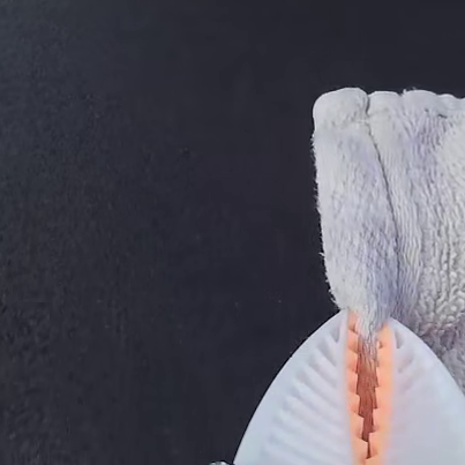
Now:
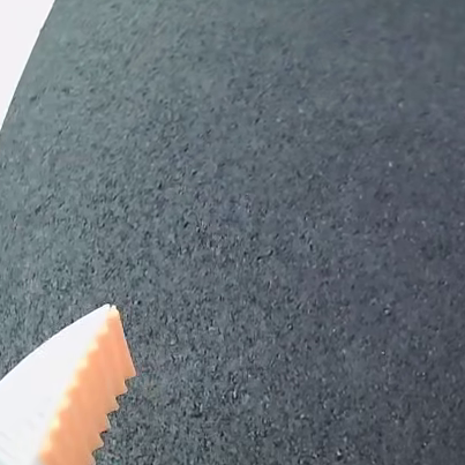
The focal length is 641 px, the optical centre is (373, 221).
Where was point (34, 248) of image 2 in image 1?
out of view
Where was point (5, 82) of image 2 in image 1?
out of view
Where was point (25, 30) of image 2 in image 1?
out of view
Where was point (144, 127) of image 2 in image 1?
out of view
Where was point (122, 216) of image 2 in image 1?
out of view
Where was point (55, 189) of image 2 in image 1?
out of view
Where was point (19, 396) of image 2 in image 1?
on the gripper
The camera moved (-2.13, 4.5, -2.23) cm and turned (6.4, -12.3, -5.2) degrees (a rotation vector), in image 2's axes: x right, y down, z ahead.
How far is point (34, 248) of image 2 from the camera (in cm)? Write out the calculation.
Same point in image 1: out of view, so can't triangulate
Estimated depth ≈ 23.8 cm
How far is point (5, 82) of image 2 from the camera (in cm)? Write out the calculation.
Same point in image 1: out of view, so can't triangulate
Estimated depth ≈ 30.6 cm
